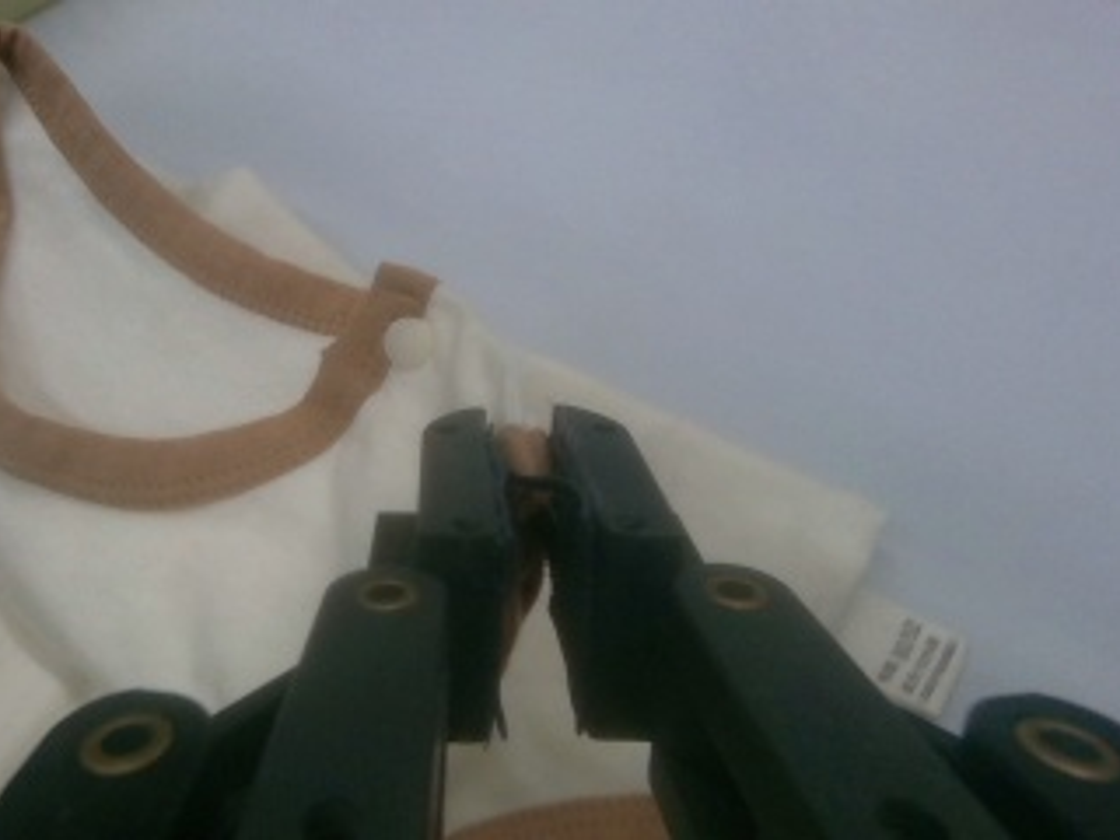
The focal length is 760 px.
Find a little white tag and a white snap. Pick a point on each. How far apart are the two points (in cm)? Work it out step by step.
Little white tag: at (908, 652), depth ≈ 14.0 cm
White snap: at (411, 334), depth ≈ 17.6 cm
Offset in the image plane ≈ 11.3 cm
Depth offset = 17.6 - 14.0 = 3.6 cm
Total distance = sqrt(offset in the image plane^2 + depth offset^2) = sqrt(11.3^2 + 3.6^2) = 11.9 cm
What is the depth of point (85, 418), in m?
0.18
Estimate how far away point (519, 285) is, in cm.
20.0
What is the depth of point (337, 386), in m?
0.18
